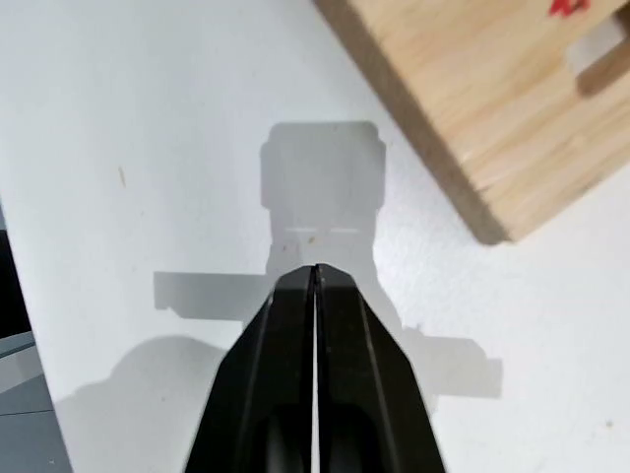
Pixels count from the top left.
> What's the camera depth reading for pixel (81, 82) in m? Leave out the unit.
0.124
> Q: distance between pixel (394, 369) and pixel (81, 85) in m? Leave out the unit.
0.161
> What's the distance from my viewpoint to pixel (157, 192) in m? Leave out the unit.
0.125
> Estimate the camera's range to pixel (307, 56). Give it in m. Leave out the unit.
0.112
> depth from camera for pixel (250, 198)
Give it in m. Leave out the unit.
0.121
> How far away does pixel (95, 430) sit from the point where this was shot in m? Leave out the unit.
0.139
> What is the true 3D distance from pixel (250, 198) to pixel (81, 82) in m? Leave out the unit.
0.087
> Work out how far pixel (81, 85) is from the camera's viewpoint. Give it in m. Leave out the unit.
0.125
